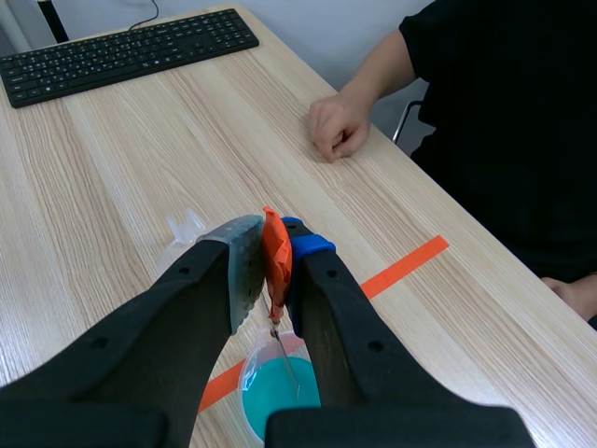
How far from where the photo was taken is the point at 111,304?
1.294 feet

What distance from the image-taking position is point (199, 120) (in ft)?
1.845

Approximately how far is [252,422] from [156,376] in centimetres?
29.5

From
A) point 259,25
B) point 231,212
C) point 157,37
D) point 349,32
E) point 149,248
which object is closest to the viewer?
point 149,248

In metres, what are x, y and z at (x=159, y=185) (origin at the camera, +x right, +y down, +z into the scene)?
(-0.195, -0.049, 0.488)

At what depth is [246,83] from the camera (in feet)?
2.036

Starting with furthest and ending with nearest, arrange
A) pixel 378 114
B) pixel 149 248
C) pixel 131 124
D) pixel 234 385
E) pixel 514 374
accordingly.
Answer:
pixel 378 114 > pixel 131 124 > pixel 149 248 > pixel 514 374 > pixel 234 385

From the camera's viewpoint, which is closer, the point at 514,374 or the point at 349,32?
the point at 514,374

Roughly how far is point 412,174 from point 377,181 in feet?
0.188

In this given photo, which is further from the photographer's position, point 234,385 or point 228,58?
point 228,58

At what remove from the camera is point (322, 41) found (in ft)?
2.639

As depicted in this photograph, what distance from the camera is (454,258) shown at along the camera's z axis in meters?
0.459

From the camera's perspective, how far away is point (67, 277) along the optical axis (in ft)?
1.337

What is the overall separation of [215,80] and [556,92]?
50.6 centimetres

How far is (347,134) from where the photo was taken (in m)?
0.534

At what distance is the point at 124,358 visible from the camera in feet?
0.201

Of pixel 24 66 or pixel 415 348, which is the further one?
pixel 24 66

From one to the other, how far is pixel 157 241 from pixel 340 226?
22.9cm

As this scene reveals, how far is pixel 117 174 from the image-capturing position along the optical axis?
19.41 inches

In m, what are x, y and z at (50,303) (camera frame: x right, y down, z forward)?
(-0.274, 0.088, 0.390)

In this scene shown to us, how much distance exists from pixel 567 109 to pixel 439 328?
326mm

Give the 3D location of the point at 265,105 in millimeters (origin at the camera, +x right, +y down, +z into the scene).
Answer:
(-63, -188, 592)

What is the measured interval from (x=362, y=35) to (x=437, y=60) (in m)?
0.245
